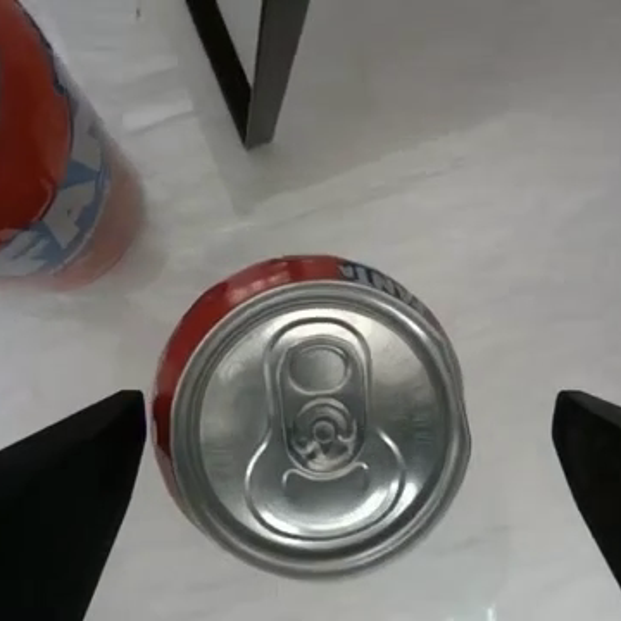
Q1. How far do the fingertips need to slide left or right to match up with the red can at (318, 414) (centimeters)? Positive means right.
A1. -0.5

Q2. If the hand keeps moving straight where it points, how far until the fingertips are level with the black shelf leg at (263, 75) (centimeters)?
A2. 6.4

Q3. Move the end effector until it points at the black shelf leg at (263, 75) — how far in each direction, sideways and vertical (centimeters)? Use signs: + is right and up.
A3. -1.8, 6.5

